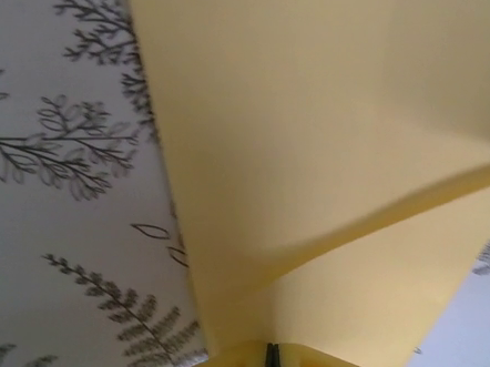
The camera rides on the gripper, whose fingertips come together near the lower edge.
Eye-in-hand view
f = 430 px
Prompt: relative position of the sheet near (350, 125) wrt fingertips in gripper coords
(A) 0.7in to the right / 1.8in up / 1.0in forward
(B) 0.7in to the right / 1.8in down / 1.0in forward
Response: A

